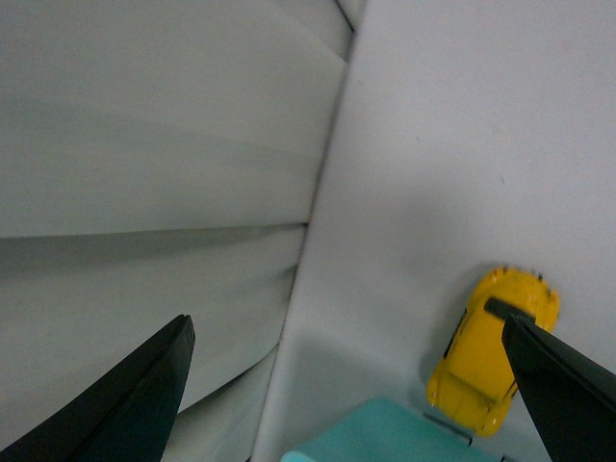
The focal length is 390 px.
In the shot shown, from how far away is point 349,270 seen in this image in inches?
11.67

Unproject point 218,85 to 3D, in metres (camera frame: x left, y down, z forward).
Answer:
(0.039, -0.067, 0.170)

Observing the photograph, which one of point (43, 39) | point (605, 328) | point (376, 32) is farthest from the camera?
point (376, 32)

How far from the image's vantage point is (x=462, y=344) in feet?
0.70

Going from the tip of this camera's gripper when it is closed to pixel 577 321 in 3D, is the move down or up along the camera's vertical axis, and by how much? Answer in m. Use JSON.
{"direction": "down", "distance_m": 0.029}

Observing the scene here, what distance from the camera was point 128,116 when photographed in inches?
5.37

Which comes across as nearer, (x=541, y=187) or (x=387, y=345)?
(x=541, y=187)

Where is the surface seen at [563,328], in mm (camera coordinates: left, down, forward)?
(-153, 55, 227)

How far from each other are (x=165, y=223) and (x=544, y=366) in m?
0.15

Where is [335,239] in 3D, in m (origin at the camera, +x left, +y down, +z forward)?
(-0.022, 0.002, 0.302)

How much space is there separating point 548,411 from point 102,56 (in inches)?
6.20

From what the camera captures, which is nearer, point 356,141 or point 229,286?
point 229,286

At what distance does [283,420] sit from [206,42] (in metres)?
0.30

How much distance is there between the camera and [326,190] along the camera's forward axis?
30.2 centimetres

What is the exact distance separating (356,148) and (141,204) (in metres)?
0.17

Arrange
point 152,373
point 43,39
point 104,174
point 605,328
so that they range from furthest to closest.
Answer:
point 605,328, point 104,174, point 43,39, point 152,373

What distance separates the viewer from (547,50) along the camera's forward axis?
22.3 centimetres

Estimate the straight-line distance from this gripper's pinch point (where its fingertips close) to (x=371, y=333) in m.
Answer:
0.20

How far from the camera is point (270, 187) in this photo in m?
0.24

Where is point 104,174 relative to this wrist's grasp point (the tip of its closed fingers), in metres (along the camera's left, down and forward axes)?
(0.081, -0.043, 0.034)

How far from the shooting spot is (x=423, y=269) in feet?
0.88

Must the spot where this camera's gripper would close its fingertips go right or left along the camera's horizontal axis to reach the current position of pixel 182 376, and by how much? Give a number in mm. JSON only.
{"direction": "left", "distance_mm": 39}

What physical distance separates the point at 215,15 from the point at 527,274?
0.678ft

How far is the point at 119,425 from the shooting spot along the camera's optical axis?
0.07 meters

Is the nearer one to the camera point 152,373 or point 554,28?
point 152,373

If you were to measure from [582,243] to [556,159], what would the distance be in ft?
0.17

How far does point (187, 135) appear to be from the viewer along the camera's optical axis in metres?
0.16
